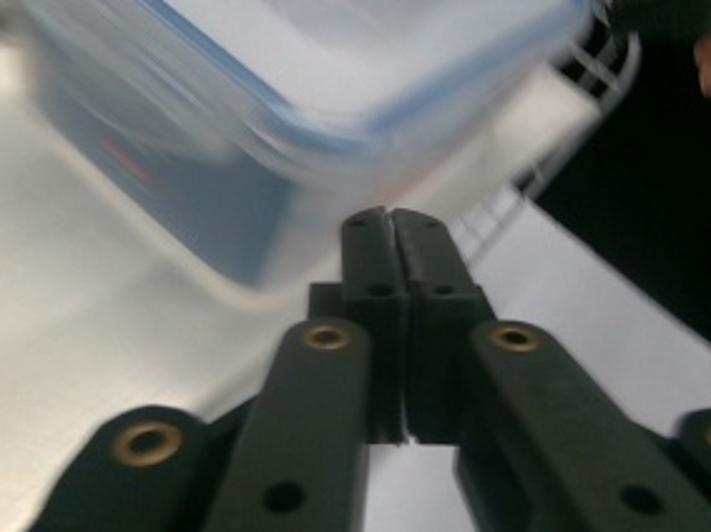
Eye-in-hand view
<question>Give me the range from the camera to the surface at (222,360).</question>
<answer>14.5 centimeters</answer>
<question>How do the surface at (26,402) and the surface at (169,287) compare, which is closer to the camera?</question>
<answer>The surface at (26,402)</answer>
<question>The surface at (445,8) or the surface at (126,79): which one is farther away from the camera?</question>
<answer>The surface at (445,8)</answer>
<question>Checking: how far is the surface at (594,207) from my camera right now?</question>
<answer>70.8 centimeters</answer>
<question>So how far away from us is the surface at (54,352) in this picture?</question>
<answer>13.0 centimeters</answer>
